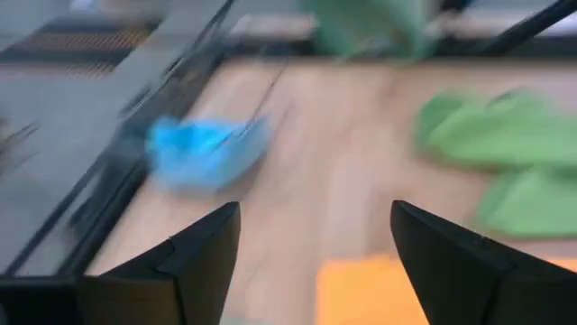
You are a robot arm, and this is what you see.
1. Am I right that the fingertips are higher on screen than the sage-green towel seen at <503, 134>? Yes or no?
No.
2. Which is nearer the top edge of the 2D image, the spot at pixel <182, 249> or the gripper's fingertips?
The gripper's fingertips.
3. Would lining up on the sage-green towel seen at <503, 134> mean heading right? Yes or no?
Yes.
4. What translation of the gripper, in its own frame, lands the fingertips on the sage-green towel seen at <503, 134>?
24.7 cm to the right; 2.9 cm down; 24.6 cm forward.
